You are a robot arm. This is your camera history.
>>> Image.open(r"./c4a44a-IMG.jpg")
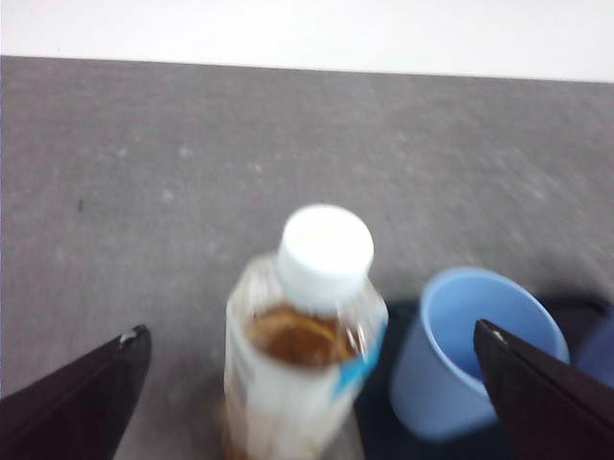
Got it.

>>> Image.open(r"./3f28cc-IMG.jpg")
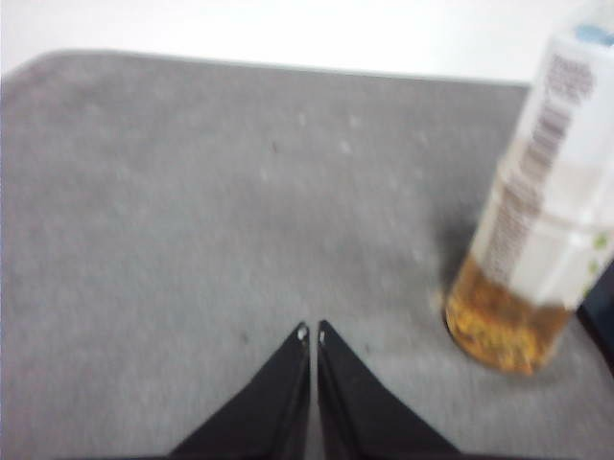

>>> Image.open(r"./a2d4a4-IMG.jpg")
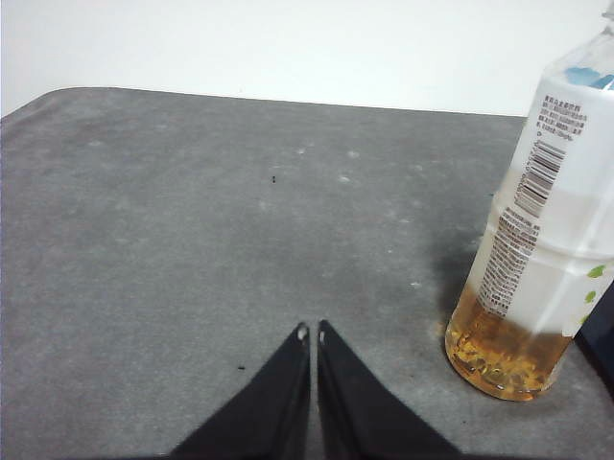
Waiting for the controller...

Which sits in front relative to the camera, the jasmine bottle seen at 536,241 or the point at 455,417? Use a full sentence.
Comparing how far the jasmine bottle seen at 536,241 and the point at 455,417 are from the camera, the nearer is the jasmine bottle seen at 536,241.
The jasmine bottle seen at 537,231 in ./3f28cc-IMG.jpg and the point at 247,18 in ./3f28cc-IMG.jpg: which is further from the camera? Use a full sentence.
Comparing the point at 247,18 in ./3f28cc-IMG.jpg and the jasmine bottle seen at 537,231 in ./3f28cc-IMG.jpg, the more distant object is the point at 247,18 in ./3f28cc-IMG.jpg.
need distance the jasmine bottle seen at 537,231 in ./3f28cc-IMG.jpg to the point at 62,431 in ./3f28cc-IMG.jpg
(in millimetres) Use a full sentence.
The 3D distance between the jasmine bottle seen at 537,231 in ./3f28cc-IMG.jpg and the point at 62,431 in ./3f28cc-IMG.jpg comes to 241 millimetres.
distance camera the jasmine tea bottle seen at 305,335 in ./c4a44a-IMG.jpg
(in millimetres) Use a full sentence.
The range from the camera to the jasmine tea bottle seen at 305,335 in ./c4a44a-IMG.jpg is 151 millimetres.
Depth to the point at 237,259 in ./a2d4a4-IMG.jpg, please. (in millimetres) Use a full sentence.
Seen from the camera, the point at 237,259 in ./a2d4a4-IMG.jpg lies at a depth of 344 millimetres.
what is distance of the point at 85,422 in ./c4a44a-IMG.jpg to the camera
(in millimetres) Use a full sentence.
The estimated depth of the point at 85,422 in ./c4a44a-IMG.jpg from the camera is 93 millimetres.
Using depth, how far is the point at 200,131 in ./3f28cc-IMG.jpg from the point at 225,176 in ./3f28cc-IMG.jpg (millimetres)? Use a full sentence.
The 3D distance between the point at 200,131 in ./3f28cc-IMG.jpg and the point at 225,176 in ./3f28cc-IMG.jpg comes to 106 millimetres.
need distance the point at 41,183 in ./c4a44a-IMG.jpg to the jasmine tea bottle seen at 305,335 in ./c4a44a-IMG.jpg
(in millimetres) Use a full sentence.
In the real scene, the point at 41,183 in ./c4a44a-IMG.jpg and the jasmine tea bottle seen at 305,335 in ./c4a44a-IMG.jpg are separated by 388 millimetres, point to point.
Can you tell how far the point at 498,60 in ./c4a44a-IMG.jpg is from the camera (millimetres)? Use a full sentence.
Measured from the camera, the point at 498,60 in ./c4a44a-IMG.jpg is 704 millimetres away.
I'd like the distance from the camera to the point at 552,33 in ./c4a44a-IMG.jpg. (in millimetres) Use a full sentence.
The point at 552,33 in ./c4a44a-IMG.jpg has a depth from the camera of 683 millimetres.
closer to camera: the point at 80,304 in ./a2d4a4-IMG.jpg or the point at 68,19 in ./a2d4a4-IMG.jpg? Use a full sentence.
When the point at 80,304 in ./a2d4a4-IMG.jpg and the point at 68,19 in ./a2d4a4-IMG.jpg are compared by distance to the camera, the closer is the point at 80,304 in ./a2d4a4-IMG.jpg.
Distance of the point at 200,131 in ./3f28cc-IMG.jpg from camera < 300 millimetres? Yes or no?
no
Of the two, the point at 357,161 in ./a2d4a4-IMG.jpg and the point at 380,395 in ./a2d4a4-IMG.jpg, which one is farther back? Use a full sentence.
Between the point at 357,161 in ./a2d4a4-IMG.jpg and the point at 380,395 in ./a2d4a4-IMG.jpg, the more distant from the lens is the point at 357,161 in ./a2d4a4-IMG.jpg.
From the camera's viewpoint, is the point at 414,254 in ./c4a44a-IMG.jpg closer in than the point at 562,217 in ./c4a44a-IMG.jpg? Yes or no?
yes
